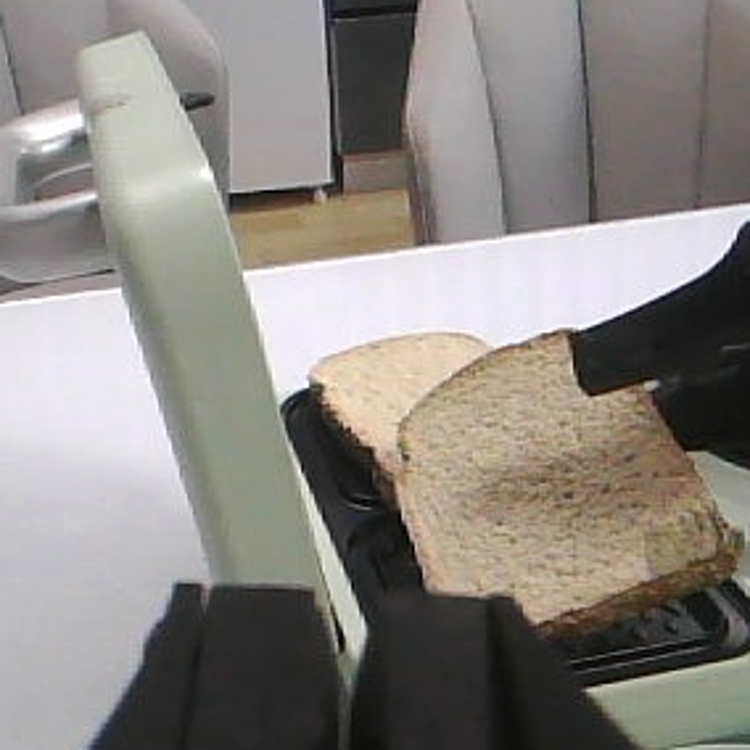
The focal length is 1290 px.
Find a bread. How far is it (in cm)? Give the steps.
Pixel: (545, 495)
Edge pixels: (412, 540), (676, 439)
Apparent span = sqrt((676 - 412)^2 + (540 - 439)^2) = 283 px
Real span: about 10.1 cm
Depth = focal length * real span / apparent span = 1290 * 10.1 / 283 = 46.0 cm
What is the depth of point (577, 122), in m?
1.458
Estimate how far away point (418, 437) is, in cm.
51.0
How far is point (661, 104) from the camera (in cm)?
144.3
